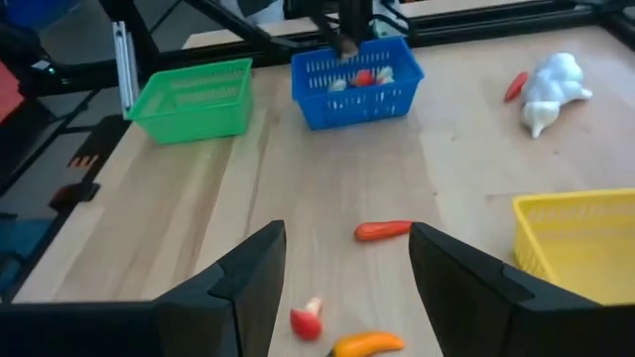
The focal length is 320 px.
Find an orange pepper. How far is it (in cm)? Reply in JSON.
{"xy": [382, 338], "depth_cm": 23.1}
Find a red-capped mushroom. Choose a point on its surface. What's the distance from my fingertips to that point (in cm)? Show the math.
Where the fingertips would meet: pixel (349, 235), depth ≈ 10.9 cm
Red-capped mushroom: pixel (305, 316), depth ≈ 23.7 cm
Forward = object depth - fingertip depth = 23.7 - 10.9 = 12.8 cm
Right of the fingertips ≈ -2.0 cm
Down from the fingertips ≈ 8.2 cm
Straight-line distance = sqrt(forward^2 + right^2 + down^2) = sqrt(12.8^2 + (-2.0)^2 + 8.2^2) = 15.3 cm
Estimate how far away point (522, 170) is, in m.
0.323
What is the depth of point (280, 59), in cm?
54.3
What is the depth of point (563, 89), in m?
0.337
